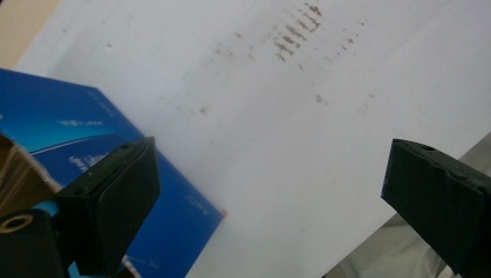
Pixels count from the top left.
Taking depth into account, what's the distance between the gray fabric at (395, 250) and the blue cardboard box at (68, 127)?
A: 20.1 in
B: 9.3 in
A: 20.1 in
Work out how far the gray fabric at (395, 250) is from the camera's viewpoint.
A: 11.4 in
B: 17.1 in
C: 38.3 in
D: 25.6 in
B: 17.1 in
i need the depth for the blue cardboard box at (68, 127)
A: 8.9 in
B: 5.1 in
A: 8.9 in
